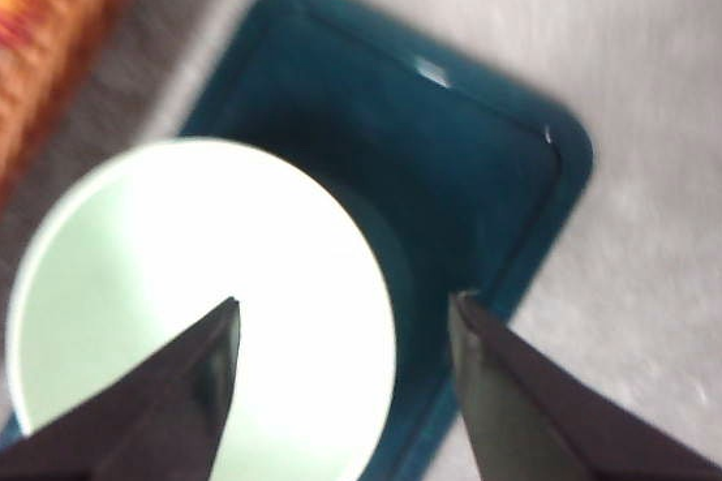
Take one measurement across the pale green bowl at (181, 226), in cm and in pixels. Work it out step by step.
True size ≈ 12.9 cm
Edge pixels: (23, 258), (393, 362)
Size in the image = √((393 − 23)² + (362 − 258)²) = 384 px
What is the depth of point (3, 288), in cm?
27.2
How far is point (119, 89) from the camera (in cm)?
27.3
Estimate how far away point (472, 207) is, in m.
0.238
